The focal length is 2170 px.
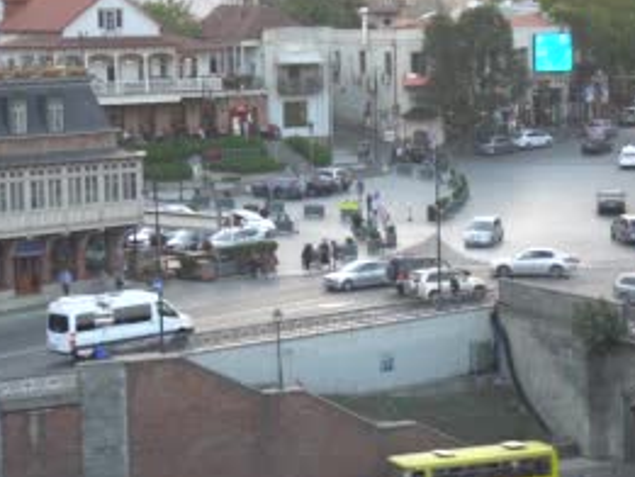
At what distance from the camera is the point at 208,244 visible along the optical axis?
66.7 meters

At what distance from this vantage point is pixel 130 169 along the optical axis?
214ft

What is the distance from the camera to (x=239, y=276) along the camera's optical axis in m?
65.7

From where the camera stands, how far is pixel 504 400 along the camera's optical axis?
2277 inches

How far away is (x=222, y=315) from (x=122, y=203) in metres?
7.22

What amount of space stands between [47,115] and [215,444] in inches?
631

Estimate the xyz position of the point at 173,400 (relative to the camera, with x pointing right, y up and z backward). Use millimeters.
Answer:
(-3390, -3826, -51384)

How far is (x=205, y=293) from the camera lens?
6291 centimetres

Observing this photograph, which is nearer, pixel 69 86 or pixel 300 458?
pixel 300 458

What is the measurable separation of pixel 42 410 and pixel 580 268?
71.5 feet

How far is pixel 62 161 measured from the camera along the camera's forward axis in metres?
63.4

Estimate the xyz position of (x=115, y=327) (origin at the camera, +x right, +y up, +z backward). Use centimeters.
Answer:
(-505, -223, -5463)

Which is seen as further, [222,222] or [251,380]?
[222,222]

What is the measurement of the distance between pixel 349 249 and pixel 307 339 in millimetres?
13280

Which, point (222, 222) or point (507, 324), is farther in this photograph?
point (222, 222)

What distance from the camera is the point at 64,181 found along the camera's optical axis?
6355cm

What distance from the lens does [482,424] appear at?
56380 mm

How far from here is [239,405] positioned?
52.1m

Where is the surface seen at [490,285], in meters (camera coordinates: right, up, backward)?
(5.01, -1.37, -62.68)

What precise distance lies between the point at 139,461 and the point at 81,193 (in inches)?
581

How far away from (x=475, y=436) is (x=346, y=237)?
18.0m
